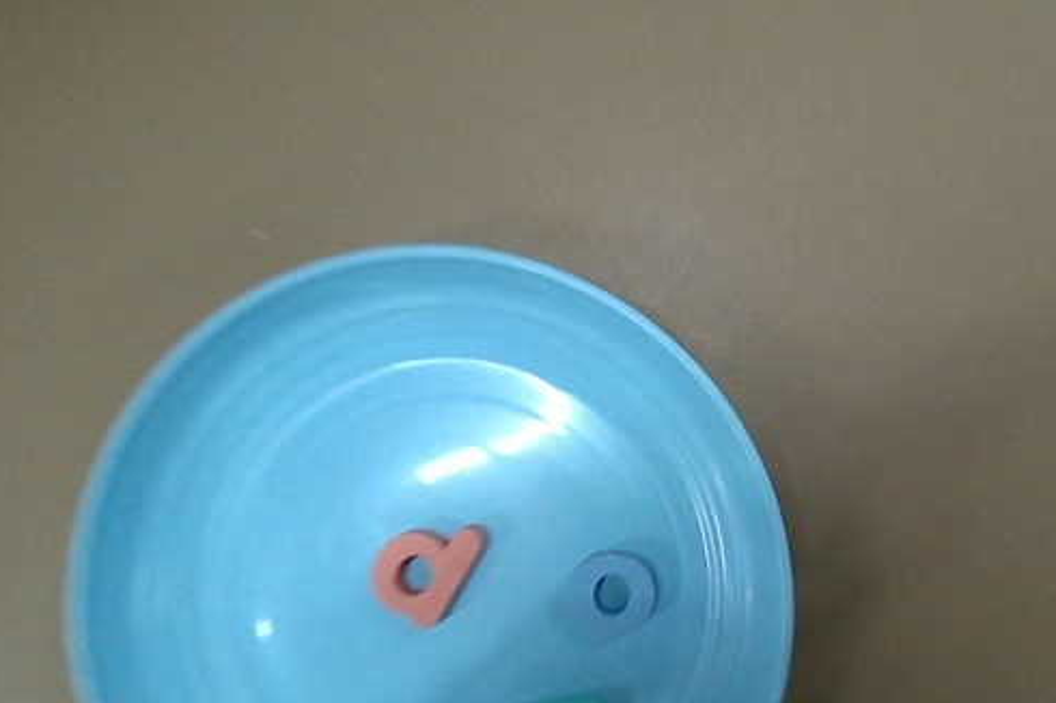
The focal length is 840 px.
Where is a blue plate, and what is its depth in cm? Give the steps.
Location: (380, 395)
Edges: (70, 587), (789, 587)
Size in the image = 789 - 70 = 719 px
True size ≈ 19.7 cm
Distance from the camera = focal length · true size / size in the image = 840 · 19.7 / 719 = 23.0 cm
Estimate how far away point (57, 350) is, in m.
0.251
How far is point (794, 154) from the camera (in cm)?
24.9
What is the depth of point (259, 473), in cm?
24.4
